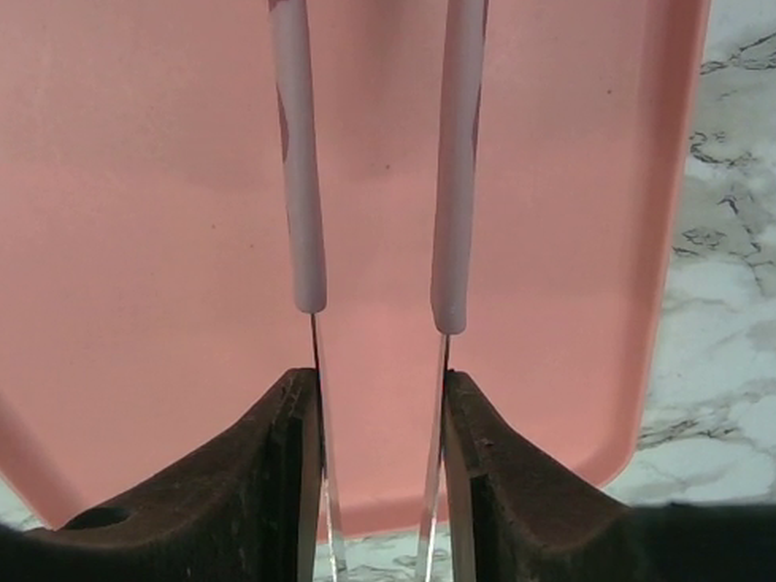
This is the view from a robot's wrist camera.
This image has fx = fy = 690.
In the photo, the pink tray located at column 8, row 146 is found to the left of the gripper.
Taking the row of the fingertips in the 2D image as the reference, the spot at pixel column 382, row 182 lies above it.
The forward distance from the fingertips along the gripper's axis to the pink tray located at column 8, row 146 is 53 mm.
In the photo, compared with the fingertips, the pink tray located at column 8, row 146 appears higher.
